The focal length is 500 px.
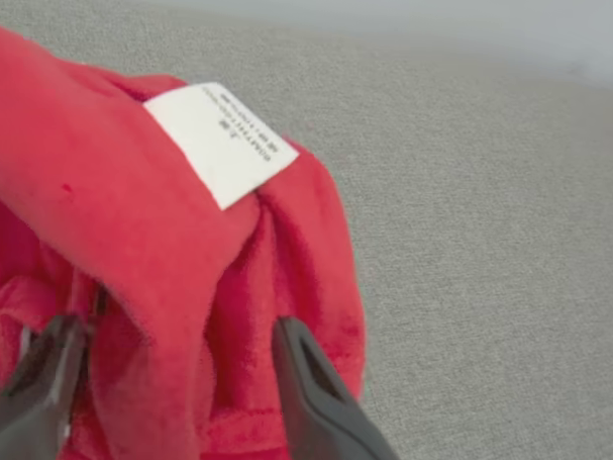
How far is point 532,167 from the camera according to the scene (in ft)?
1.23

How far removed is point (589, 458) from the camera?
0.27 meters

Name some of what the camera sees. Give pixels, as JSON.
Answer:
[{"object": "clothing", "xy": [23, 179]}]

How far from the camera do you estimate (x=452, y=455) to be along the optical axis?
22.5 centimetres

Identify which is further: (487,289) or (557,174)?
(557,174)

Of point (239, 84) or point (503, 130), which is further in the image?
point (503, 130)

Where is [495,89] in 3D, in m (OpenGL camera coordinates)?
(0.136, 0.104, -0.414)

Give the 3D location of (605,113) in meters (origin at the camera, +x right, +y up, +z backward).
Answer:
(0.240, 0.094, -0.472)

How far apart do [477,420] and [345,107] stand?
0.18 meters

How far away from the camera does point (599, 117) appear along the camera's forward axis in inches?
18.24

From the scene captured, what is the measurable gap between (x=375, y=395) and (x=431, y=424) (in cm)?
2.9

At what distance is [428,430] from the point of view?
8.84 inches

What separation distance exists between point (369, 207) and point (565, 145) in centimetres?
21.1

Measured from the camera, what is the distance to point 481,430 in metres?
0.24

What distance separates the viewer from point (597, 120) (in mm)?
458

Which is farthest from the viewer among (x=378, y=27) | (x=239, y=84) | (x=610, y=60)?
(x=610, y=60)

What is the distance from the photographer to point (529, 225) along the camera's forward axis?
334 millimetres

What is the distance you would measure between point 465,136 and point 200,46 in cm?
18.2
